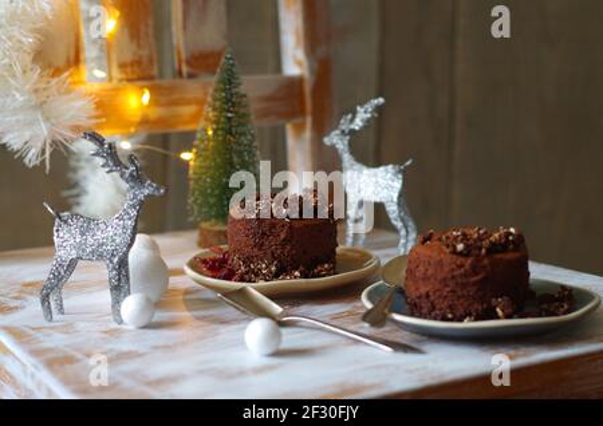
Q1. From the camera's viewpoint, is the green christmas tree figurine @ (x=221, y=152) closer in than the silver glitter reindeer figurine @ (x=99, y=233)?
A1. no

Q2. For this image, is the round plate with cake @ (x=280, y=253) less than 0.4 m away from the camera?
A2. no

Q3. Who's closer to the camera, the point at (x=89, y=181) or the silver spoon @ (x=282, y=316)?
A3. The closer one is the silver spoon @ (x=282, y=316).

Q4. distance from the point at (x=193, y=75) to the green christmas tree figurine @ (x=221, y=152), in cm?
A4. Best guess: 10.9 cm.

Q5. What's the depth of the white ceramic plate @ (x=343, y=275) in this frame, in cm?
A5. It's 96.2 cm away.

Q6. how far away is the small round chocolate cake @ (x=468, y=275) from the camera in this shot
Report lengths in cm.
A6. It's about 85.6 cm away.

